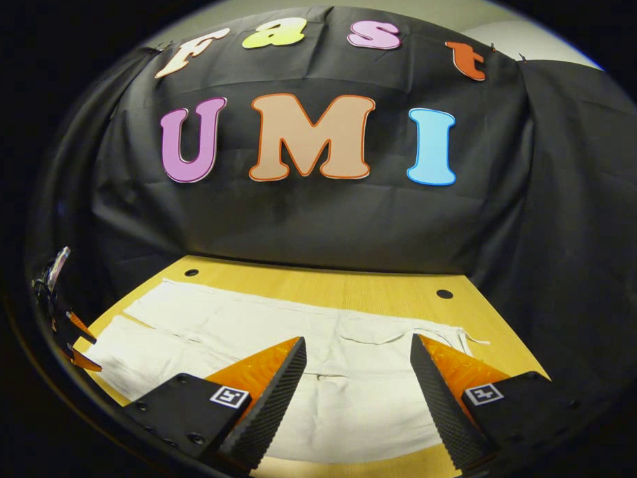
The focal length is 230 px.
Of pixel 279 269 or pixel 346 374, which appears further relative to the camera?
pixel 279 269

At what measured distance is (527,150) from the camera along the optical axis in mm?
454

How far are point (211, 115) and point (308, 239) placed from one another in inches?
21.31

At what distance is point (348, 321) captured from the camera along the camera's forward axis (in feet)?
1.454

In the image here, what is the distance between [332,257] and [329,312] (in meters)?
0.239

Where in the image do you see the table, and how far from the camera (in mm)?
[343,286], 594 mm

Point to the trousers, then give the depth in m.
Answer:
[329, 352], 0.353 m

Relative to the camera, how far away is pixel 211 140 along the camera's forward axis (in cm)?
54.0

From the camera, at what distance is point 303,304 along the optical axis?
1.656 feet

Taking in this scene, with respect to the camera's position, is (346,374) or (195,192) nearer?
(346,374)

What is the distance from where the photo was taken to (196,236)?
0.678 meters

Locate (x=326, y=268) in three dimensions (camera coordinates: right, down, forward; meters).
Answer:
(0.023, 0.105, 0.694)

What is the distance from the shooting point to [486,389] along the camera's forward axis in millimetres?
50

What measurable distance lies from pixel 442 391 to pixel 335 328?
381 millimetres

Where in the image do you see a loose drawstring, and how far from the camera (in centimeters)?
(484, 342), 32.0 centimeters

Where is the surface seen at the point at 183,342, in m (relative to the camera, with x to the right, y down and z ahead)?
(-0.286, 0.226, 0.338)

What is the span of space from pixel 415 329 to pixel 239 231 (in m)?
0.581

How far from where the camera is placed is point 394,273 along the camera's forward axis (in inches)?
26.45

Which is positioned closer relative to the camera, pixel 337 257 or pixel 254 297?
pixel 254 297

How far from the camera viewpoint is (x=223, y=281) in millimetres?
585
